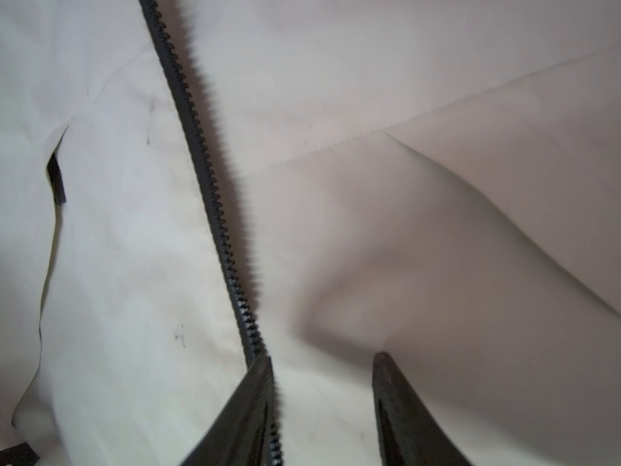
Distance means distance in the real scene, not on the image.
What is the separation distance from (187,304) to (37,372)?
18.2 centimetres

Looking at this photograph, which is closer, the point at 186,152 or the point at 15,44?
the point at 186,152

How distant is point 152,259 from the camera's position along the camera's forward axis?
14.3 centimetres

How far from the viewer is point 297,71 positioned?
0.347ft

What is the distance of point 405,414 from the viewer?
6.7cm

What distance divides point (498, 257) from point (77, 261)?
238mm

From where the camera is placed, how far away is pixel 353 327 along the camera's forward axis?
113 millimetres

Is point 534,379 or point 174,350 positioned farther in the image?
point 174,350

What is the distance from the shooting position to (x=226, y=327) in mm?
129

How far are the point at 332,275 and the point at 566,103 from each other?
96 mm

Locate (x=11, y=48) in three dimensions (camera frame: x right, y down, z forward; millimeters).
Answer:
(-196, -112, 175)

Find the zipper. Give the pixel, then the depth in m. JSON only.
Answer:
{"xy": [206, 160], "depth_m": 0.121}

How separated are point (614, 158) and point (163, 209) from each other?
0.179 m

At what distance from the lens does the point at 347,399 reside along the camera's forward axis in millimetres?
116

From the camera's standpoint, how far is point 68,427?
19.6cm

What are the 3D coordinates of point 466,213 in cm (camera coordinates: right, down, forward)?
(5.7, -0.7, 9.4)

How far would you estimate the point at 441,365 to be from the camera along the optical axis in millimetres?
101
